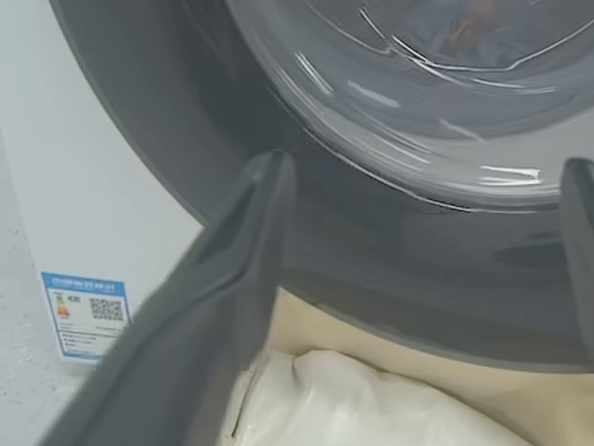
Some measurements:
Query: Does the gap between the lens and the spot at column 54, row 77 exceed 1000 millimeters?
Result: no
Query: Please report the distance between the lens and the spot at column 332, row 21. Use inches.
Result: 16.5 inches
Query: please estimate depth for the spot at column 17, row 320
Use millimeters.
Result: 784 millimeters
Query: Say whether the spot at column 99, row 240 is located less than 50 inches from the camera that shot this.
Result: yes
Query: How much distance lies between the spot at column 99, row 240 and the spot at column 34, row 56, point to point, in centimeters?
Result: 16.7 centimeters
